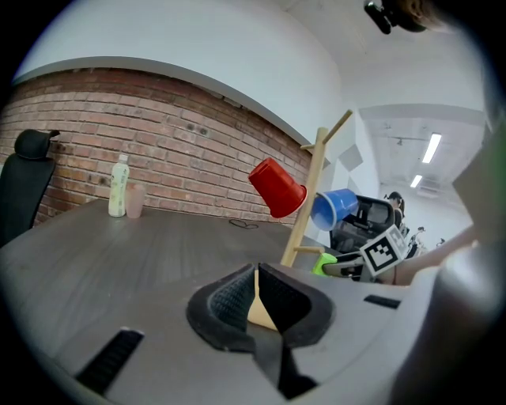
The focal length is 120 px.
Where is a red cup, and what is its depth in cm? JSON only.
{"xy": [283, 196], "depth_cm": 16.3}
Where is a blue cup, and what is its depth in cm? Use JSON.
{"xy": [333, 207], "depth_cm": 16.2}
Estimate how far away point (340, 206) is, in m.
0.167
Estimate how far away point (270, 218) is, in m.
0.917
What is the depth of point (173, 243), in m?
0.300
